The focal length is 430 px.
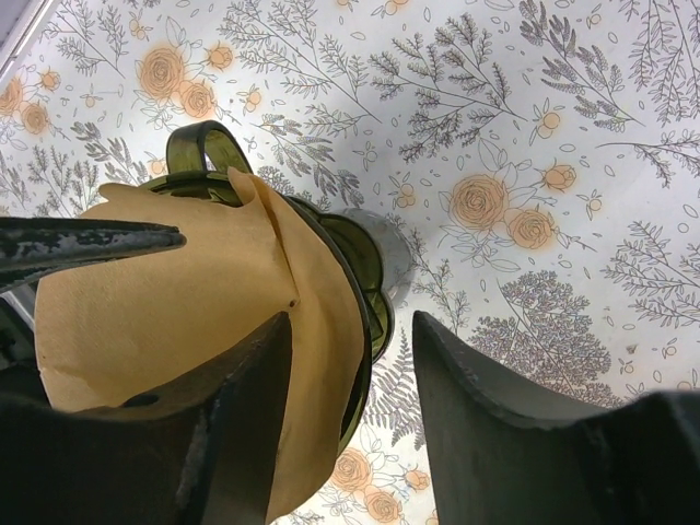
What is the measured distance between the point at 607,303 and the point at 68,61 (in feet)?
1.590

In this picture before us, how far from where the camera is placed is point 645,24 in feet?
0.884

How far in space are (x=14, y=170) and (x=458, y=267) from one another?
0.422 meters

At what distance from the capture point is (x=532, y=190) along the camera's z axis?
0.296 meters

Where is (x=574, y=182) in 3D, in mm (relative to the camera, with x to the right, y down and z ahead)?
(150, -58, 289)

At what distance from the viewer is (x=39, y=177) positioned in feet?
1.309

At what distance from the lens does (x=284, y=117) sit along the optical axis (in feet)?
1.095

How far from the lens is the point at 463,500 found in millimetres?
80

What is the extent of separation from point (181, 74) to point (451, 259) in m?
0.267

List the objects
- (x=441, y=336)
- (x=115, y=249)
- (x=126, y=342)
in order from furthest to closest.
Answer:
1. (x=126, y=342)
2. (x=441, y=336)
3. (x=115, y=249)

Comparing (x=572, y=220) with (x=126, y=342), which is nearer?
(x=126, y=342)

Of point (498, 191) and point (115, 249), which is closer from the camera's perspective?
point (115, 249)

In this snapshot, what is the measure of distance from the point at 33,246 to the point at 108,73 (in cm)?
37.6

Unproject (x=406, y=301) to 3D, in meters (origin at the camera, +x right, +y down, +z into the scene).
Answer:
(0.039, 0.026, 0.326)

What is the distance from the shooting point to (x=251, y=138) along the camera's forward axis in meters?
0.342

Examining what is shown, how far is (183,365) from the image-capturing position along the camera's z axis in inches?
5.58

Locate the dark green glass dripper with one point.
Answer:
(372, 306)

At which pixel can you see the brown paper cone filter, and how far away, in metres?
[164,317], 0.138 metres

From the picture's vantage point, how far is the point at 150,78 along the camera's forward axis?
0.359m
